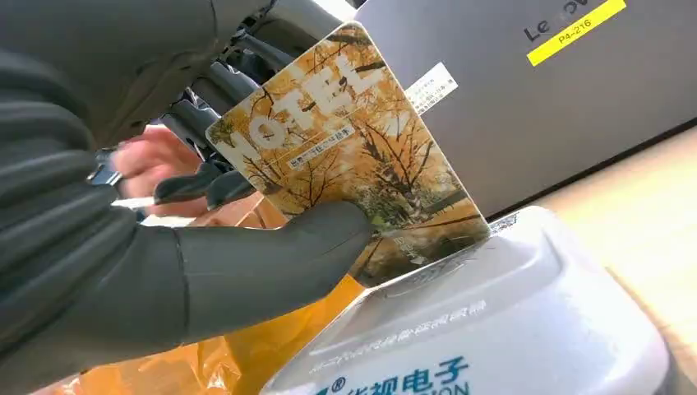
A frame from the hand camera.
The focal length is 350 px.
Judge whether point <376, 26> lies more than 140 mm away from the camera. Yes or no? yes
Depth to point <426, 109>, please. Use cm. 34.8 cm
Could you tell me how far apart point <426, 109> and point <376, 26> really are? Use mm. 93 mm
